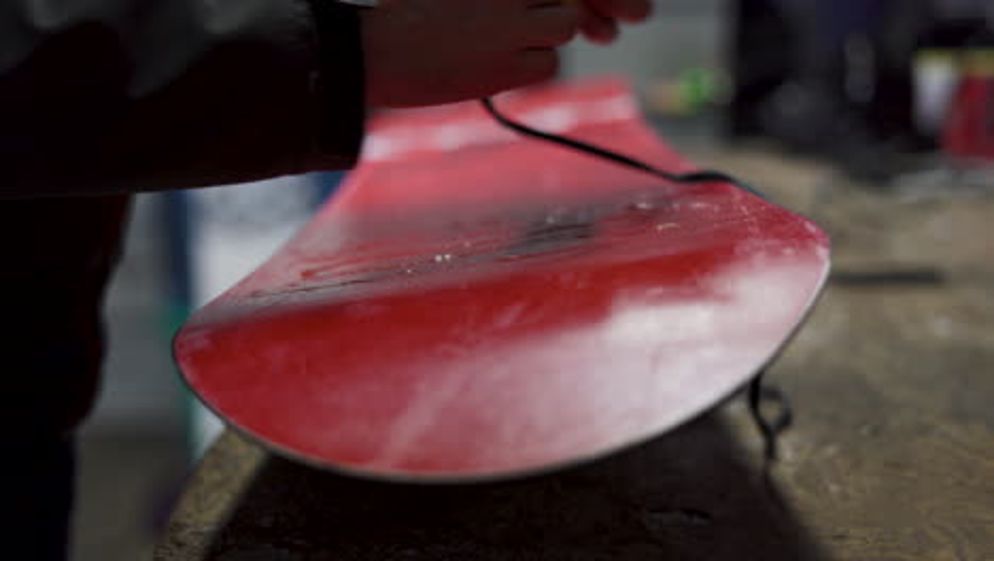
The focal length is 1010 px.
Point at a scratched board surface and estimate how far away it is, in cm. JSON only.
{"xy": [500, 298], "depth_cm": 46.1}
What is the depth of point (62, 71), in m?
0.425
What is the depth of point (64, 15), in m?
0.419
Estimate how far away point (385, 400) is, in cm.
40.9
